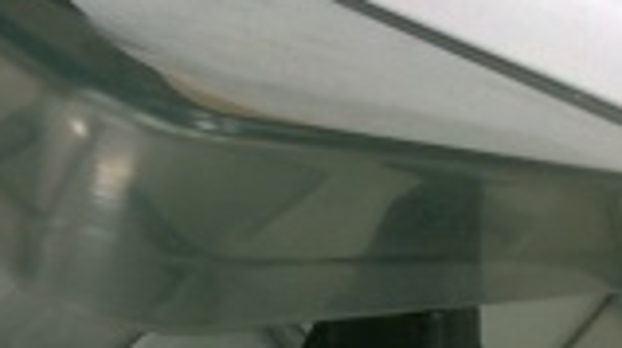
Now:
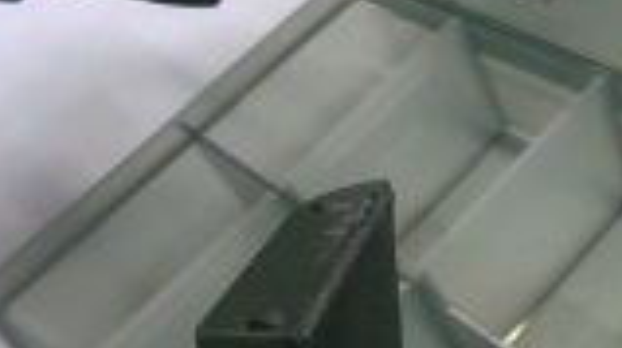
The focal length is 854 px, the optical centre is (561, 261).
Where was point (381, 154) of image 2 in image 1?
hidden
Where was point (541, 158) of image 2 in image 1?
hidden
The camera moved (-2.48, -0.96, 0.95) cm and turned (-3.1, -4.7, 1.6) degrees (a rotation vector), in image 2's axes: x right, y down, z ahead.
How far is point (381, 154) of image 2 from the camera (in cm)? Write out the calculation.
Same point in image 1: hidden, so can't triangulate
Depth ≈ 21.7 cm
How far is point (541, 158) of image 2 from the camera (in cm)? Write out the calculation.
Same point in image 1: hidden, so can't triangulate
Depth ≈ 18.8 cm
